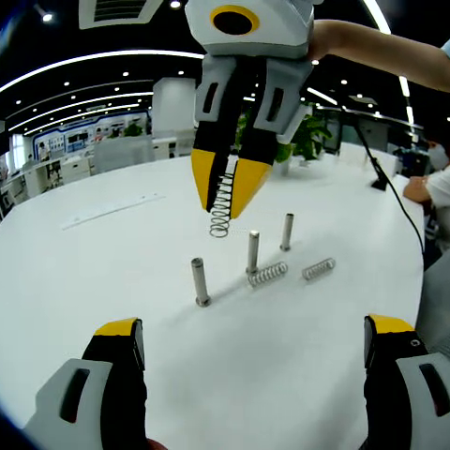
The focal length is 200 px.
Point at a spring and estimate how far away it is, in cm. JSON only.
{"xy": [264, 276], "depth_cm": 24.6}
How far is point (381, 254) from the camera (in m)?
0.303
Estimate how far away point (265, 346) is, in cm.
16.3
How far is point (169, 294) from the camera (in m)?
0.210
